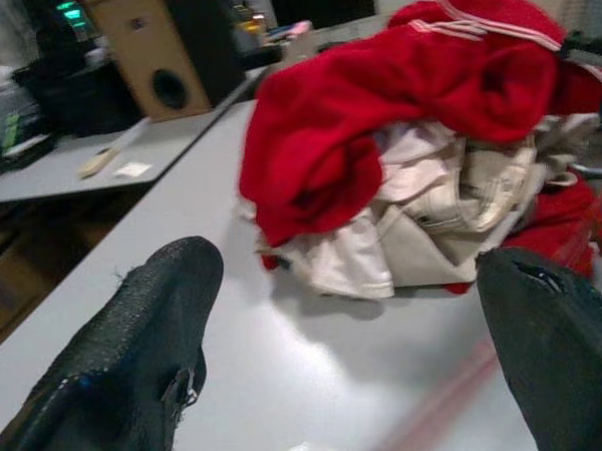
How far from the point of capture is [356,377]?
1.193 ft

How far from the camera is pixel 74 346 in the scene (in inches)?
2.41

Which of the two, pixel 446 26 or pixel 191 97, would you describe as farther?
pixel 191 97

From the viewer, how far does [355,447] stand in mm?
318

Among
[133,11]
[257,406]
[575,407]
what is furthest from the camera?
[133,11]

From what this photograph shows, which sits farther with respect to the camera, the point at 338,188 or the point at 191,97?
the point at 191,97

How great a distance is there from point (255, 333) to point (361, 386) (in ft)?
0.434

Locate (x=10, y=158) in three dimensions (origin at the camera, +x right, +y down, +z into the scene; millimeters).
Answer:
(-858, -197, 1220)

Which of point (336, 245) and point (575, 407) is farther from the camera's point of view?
point (336, 245)

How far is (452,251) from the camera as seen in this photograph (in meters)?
0.403

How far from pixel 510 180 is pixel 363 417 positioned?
27.1 cm

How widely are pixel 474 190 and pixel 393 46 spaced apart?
174 mm

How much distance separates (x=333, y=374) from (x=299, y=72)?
290 millimetres

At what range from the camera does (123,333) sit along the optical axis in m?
0.062

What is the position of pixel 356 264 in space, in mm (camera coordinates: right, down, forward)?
(53, 37, 390)

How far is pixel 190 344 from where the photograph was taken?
8.0cm

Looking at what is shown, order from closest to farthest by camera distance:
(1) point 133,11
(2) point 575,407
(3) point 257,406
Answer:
1. (2) point 575,407
2. (3) point 257,406
3. (1) point 133,11

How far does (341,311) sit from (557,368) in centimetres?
36.2

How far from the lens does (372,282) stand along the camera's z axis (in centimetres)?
38.7

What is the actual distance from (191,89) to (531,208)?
34.10 inches

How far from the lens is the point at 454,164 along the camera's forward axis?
40.6 cm

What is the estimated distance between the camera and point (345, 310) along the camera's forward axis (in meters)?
0.424

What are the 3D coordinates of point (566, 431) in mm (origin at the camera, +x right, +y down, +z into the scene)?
(45, 35, 68)
